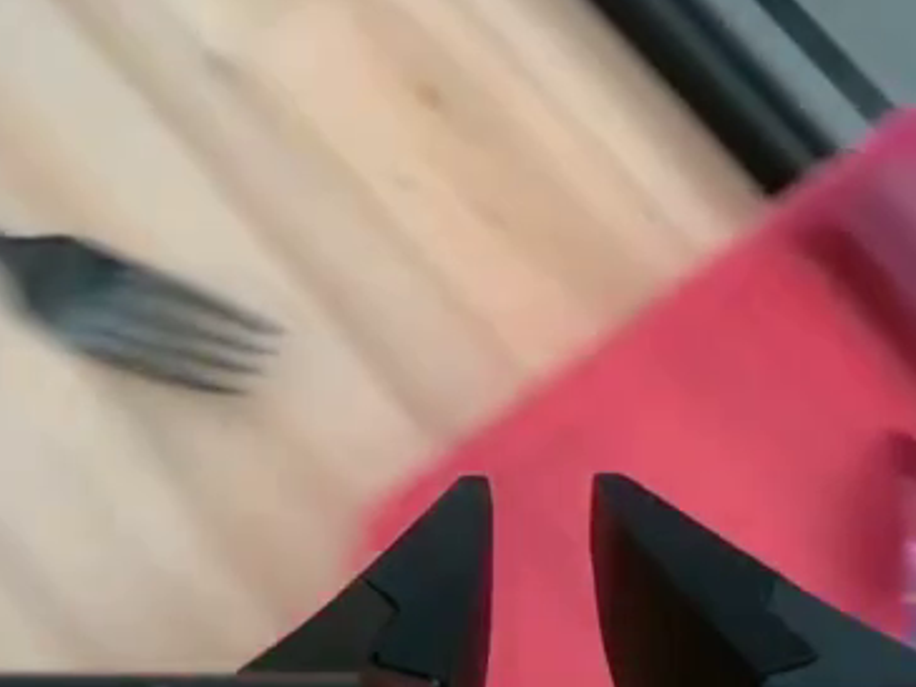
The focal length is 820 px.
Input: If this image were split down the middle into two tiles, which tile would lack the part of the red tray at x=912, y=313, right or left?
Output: Left.
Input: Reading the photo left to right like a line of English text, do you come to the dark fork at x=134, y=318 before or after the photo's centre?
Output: Before.
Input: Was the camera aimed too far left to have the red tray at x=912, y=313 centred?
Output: Yes.
